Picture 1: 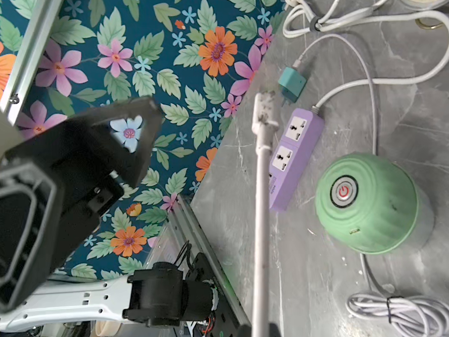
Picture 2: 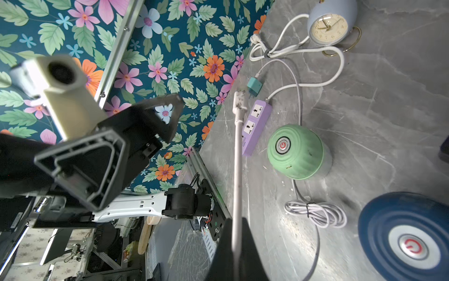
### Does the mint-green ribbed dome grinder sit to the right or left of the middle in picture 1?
Right.

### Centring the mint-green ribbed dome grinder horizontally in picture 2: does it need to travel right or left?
Left.

